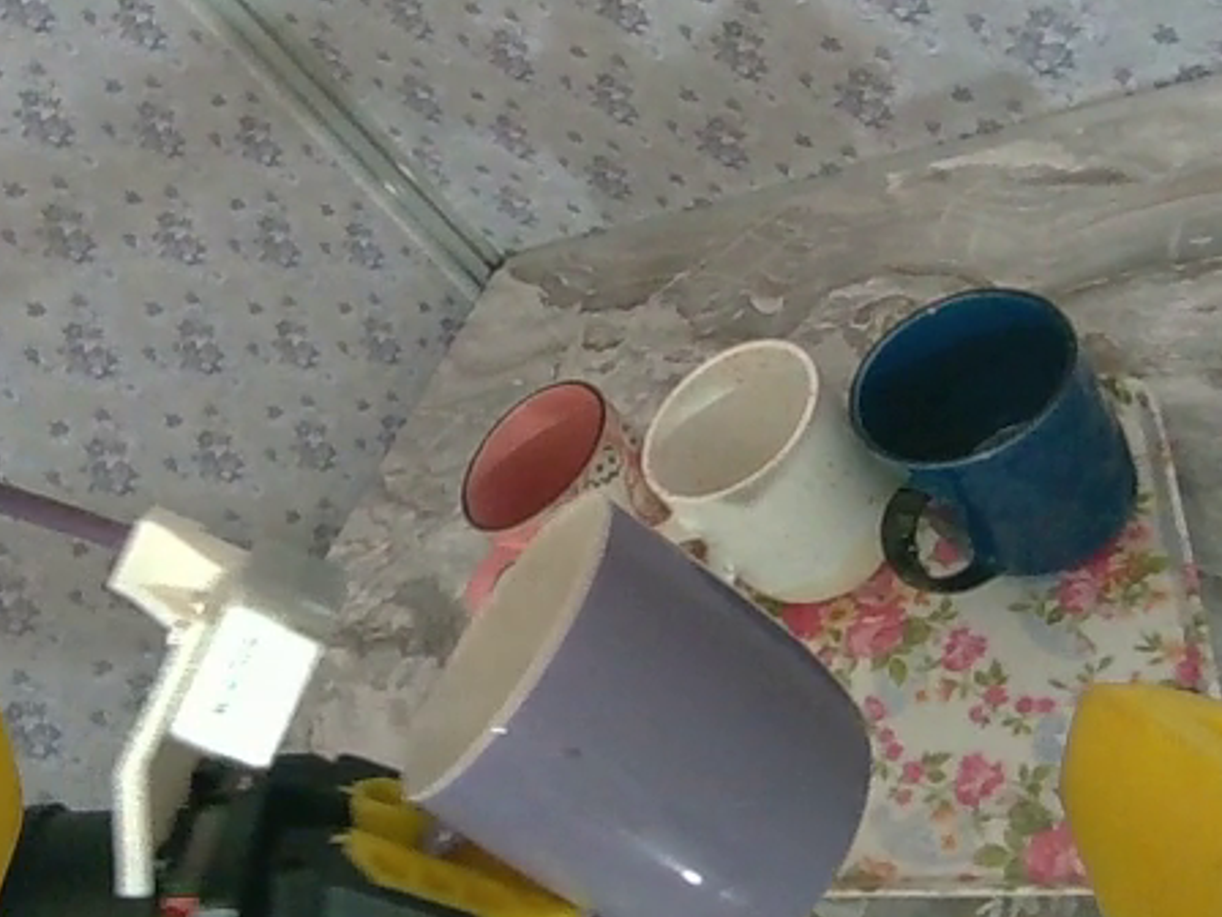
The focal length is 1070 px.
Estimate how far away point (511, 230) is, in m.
0.977
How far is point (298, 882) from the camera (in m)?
0.236
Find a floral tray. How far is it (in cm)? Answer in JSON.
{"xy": [966, 680], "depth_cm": 41.6}
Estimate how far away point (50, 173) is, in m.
0.776
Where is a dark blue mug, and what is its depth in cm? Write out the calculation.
Location: (977, 397)
Endpoints: (954, 295), (1026, 575)
Size in pixels = √((1026 - 954)² + (575 - 295)²) = 289 px
Physical size ≈ 11.5 cm
Distance = focal length × physical size / size in pixels = 1070 × 11.5 / 289 = 42.6 cm
